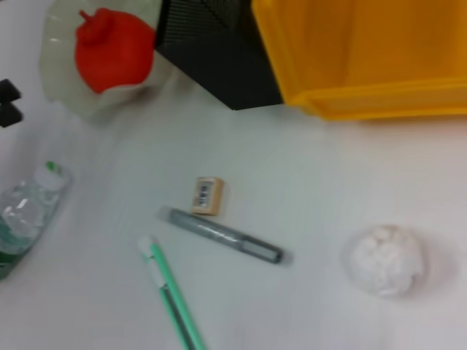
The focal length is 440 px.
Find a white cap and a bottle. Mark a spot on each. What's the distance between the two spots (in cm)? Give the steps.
White cap: pixel (49, 176), depth: about 44.8 cm
Bottle: pixel (28, 204), depth: about 45.6 cm
Difference in the image plane: about 3.8 cm
Depth difference = 45.6 - 44.8 = 0.8 cm
Total distance = sqrt(difference in the image plane^2 + depth difference^2) = sqrt(3.8^2 + 0.8^2) = 3.9 cm
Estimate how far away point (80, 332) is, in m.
0.416
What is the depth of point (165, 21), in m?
0.326
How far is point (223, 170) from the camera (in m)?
0.387
